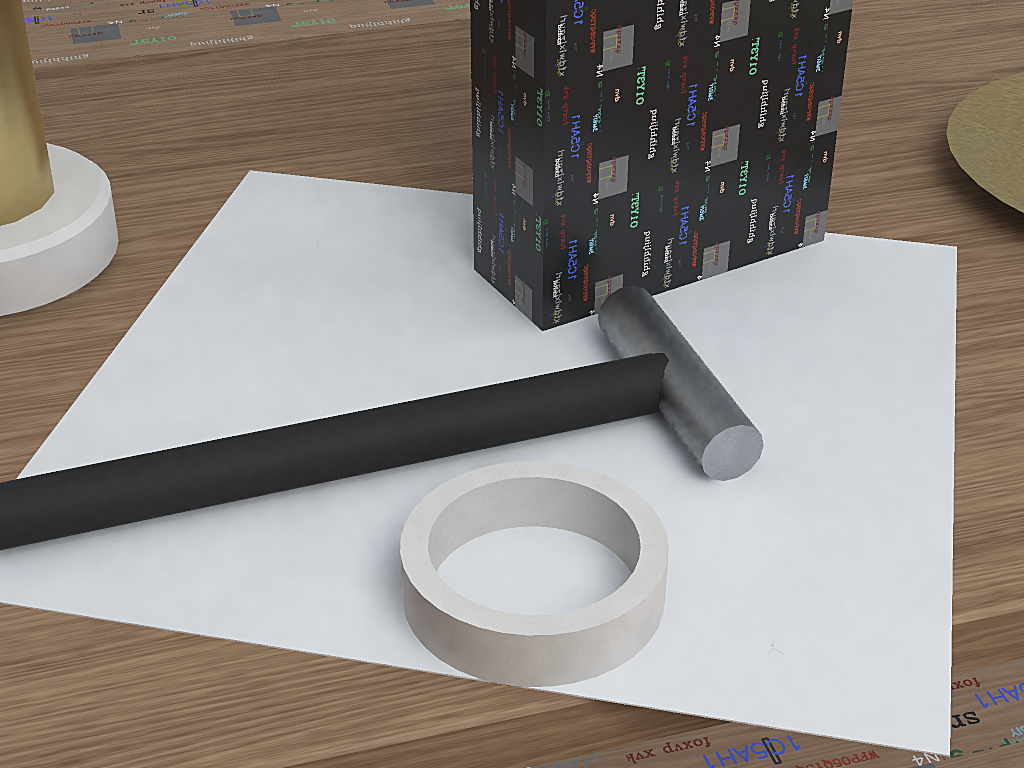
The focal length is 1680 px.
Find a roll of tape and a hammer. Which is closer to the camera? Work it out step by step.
Roll of tape: pixel (534, 638), depth ~ 56.2 cm
Hammer: pixel (406, 435), depth ~ 65.9 cm
Compare the depths: 56.2 < 65.9
Closer to the camera: roll of tape
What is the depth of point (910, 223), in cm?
84.1
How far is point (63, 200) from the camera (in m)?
0.787
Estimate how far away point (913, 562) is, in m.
0.628
